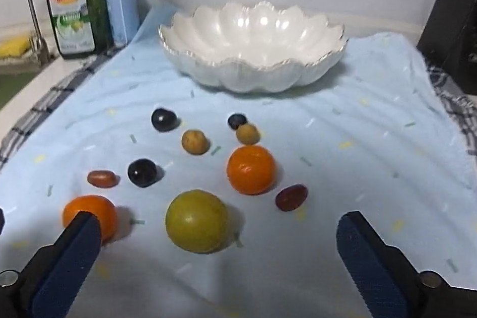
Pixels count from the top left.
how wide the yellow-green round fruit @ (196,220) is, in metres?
Roughly 0.047 m.
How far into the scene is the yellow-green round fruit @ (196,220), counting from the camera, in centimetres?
It's about 21.2 cm away.
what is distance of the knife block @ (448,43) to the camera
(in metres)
About 0.425 m.
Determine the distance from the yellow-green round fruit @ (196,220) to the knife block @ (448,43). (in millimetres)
Around 514 mm.
